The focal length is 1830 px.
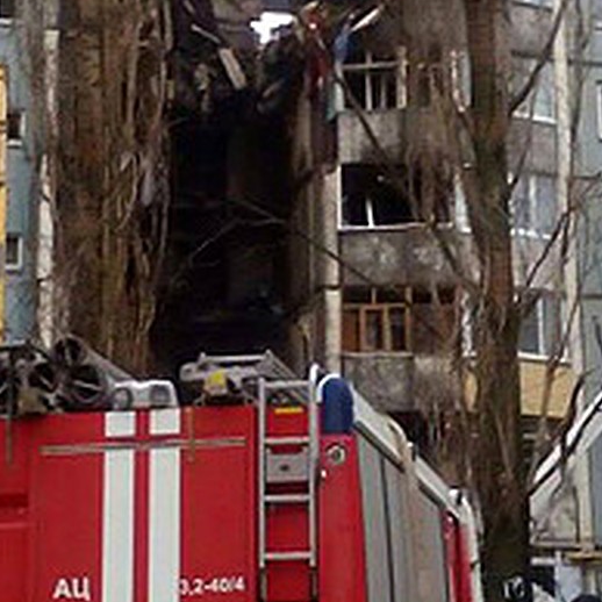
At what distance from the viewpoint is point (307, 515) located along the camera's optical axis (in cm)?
909

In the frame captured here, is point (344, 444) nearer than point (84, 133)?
Yes

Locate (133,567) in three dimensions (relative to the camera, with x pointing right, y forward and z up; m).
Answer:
(-0.83, 9.14, -1.32)

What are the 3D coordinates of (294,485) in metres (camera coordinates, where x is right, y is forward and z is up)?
(-0.03, 9.11, -0.91)

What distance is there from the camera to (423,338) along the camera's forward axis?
110 ft

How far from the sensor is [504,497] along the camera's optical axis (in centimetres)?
1462

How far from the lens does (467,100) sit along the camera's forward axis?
50.3 feet

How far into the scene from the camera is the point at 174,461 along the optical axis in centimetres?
922

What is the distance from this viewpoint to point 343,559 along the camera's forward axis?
8.99 metres

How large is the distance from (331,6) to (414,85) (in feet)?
50.4

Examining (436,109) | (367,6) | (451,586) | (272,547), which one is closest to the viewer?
(272,547)

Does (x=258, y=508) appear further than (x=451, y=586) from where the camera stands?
No

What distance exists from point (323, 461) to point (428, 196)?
890 cm

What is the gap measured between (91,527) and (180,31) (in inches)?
980

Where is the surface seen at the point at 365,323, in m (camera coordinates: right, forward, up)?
(1.24, 35.06, -0.43)

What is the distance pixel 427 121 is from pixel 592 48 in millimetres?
20856

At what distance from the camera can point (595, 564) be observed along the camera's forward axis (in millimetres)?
36121

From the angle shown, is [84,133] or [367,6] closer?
[84,133]

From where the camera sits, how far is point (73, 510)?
9.22 m

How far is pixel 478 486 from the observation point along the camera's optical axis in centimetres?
1490

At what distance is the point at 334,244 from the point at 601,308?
6.16m

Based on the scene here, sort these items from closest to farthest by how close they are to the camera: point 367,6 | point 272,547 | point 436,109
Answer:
point 272,547 < point 436,109 < point 367,6

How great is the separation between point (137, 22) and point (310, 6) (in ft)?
55.1
